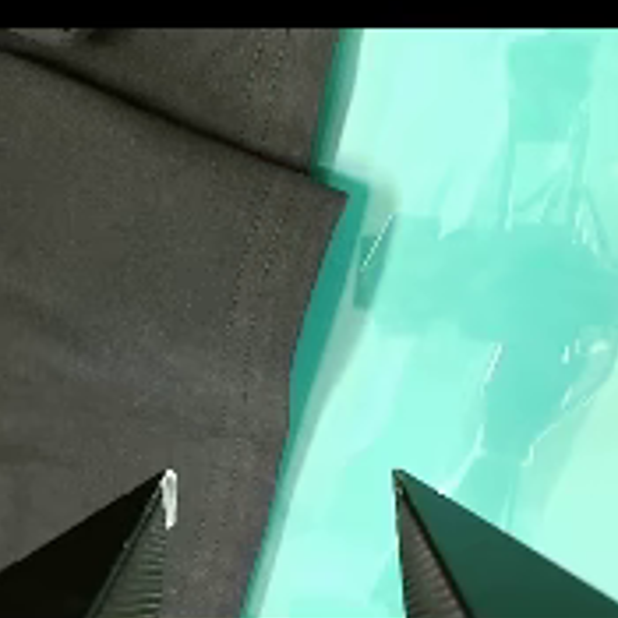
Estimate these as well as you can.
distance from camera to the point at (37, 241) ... 26.6 cm
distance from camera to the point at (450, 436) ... 25.6 cm
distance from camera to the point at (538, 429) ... 25.0 cm
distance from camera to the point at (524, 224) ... 23.7 cm
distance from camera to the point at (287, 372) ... 25.3 cm
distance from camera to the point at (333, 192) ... 24.0 cm
